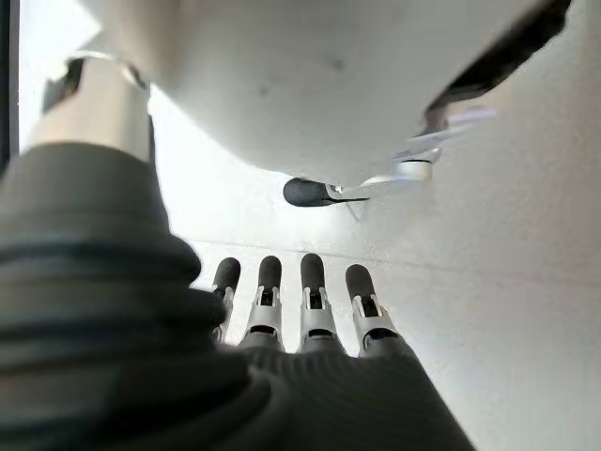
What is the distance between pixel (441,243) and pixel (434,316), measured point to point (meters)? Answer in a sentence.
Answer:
The distance from pixel (441,243) to pixel (434,316) is 0.135 metres.
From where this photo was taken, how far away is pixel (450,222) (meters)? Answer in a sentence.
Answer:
The camera's distance to pixel (450,222) comes out to 0.551 metres.
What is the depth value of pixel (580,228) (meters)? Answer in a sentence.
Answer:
From the look of it, pixel (580,228) is 0.525 metres from the camera.
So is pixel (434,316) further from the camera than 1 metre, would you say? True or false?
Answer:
False.
